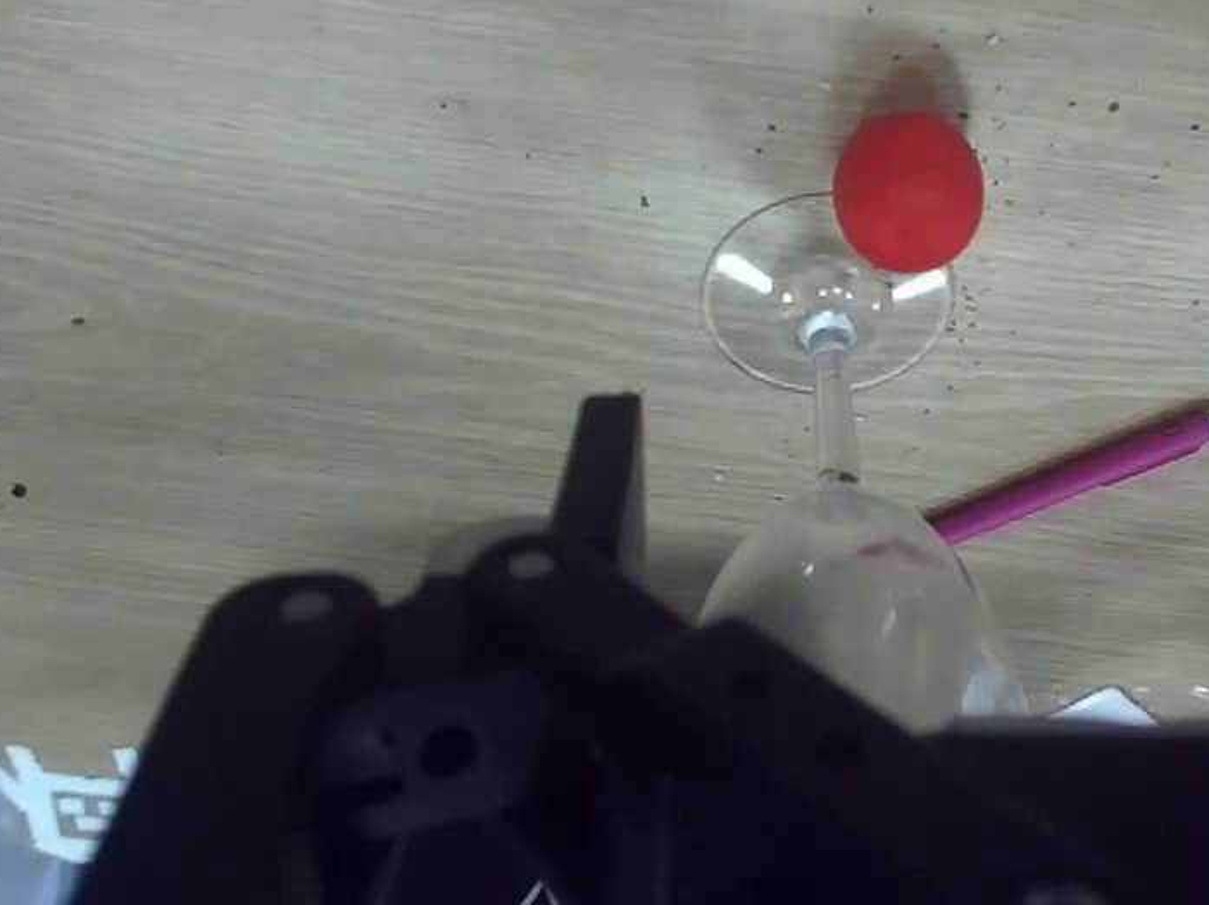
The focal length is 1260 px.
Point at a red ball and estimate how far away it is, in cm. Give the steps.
Pixel: (909, 174)
Edge pixels: (908, 112), (908, 273)
Size in the image = 273 − 112 = 161 px
Actual size ≈ 4.3 cm
Depth = focal length × actual size / size in the image = 1260 × 4.3 / 161 = 33.7 cm
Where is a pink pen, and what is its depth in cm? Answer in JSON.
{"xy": [1154, 445], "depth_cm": 42.4}
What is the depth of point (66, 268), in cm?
39.4
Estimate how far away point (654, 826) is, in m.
0.097
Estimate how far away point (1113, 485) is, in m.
0.448
